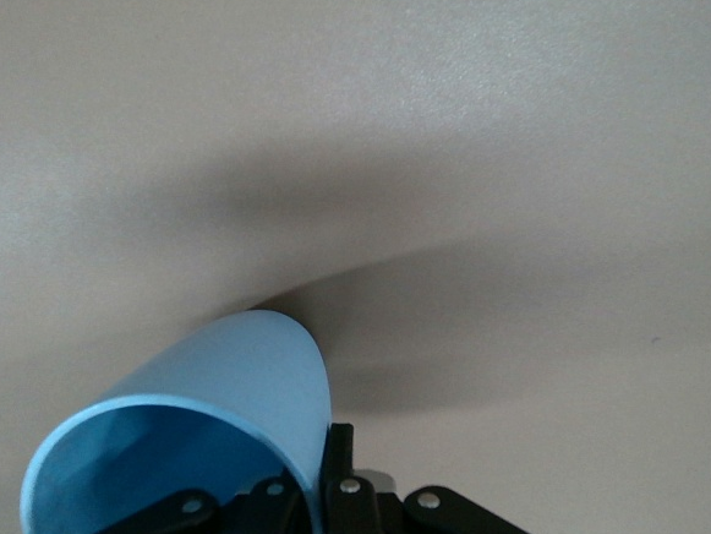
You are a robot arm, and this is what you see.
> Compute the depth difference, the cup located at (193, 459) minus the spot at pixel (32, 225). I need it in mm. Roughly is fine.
-29 millimeters
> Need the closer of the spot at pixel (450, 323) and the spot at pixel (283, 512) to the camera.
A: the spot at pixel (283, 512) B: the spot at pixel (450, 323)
A
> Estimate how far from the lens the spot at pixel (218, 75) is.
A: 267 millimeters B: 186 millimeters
B
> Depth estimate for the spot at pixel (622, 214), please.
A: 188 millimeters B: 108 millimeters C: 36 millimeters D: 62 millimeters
A
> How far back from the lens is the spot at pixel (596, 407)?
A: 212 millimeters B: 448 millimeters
A
